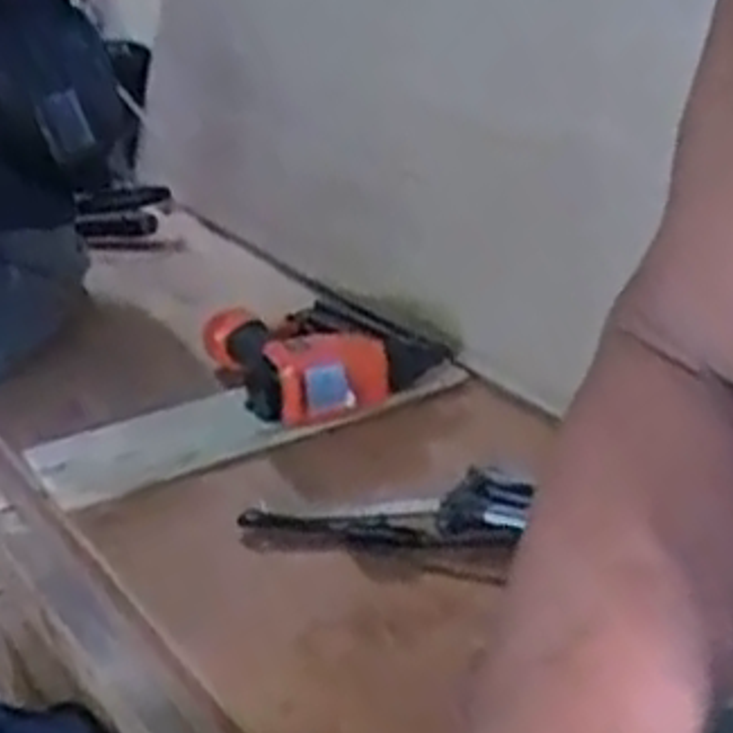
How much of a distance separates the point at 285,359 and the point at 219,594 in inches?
7.37

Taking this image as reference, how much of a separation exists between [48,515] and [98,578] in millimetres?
72

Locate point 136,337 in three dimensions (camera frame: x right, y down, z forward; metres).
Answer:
(-0.208, -0.026, 1.207)

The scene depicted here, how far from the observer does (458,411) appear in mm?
1022

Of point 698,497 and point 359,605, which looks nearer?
point 698,497

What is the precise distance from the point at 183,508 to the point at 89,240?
363 mm

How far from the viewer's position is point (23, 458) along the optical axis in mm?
977

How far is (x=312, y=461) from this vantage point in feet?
3.229

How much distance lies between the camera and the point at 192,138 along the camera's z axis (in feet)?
4.500

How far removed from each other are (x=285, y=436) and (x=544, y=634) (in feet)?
2.110

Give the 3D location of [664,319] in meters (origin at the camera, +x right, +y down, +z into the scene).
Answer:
(0.092, -0.015, 0.417)

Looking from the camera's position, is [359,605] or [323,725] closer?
[323,725]

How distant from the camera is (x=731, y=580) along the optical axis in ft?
1.241

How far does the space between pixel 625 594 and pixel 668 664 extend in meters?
0.021

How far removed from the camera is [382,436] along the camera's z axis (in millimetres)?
1009

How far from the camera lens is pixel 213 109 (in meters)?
1.369

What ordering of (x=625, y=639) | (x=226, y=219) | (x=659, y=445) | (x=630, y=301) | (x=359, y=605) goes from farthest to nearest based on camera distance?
1. (x=226, y=219)
2. (x=359, y=605)
3. (x=630, y=301)
4. (x=659, y=445)
5. (x=625, y=639)

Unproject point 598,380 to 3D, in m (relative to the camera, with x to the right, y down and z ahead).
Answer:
(0.072, 0.004, 0.421)

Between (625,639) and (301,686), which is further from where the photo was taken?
(301,686)

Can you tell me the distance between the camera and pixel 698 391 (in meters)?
0.403

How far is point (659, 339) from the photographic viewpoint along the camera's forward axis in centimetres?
42.1

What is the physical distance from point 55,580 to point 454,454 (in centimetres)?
30.3

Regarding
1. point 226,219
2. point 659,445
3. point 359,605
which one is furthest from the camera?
point 226,219
